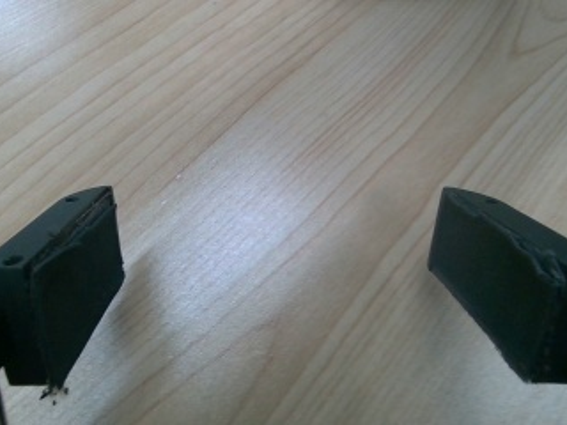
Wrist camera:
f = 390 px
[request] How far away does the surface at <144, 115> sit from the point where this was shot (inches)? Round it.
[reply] approximately 5 in
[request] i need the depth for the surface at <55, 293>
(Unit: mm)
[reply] approximately 65 mm
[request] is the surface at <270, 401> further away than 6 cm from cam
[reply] yes
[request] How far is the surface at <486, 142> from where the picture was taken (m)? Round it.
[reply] approximately 0.14 m
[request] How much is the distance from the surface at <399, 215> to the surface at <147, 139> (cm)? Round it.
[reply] approximately 9 cm
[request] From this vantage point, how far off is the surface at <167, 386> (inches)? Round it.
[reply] approximately 4 in
